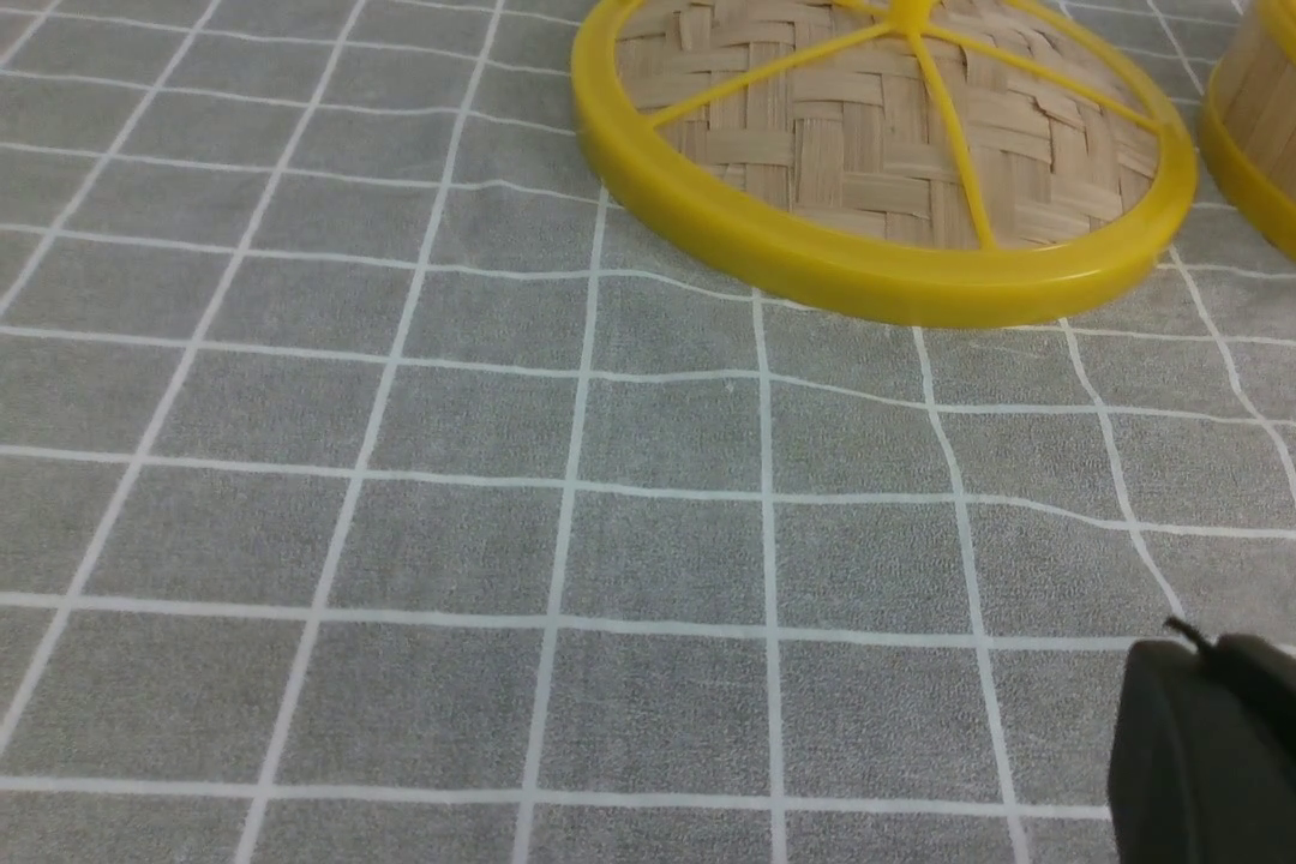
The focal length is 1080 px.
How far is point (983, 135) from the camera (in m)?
0.346
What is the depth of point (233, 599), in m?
0.222
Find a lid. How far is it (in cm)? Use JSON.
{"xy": [882, 157], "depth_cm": 33.4}
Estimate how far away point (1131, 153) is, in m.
0.370
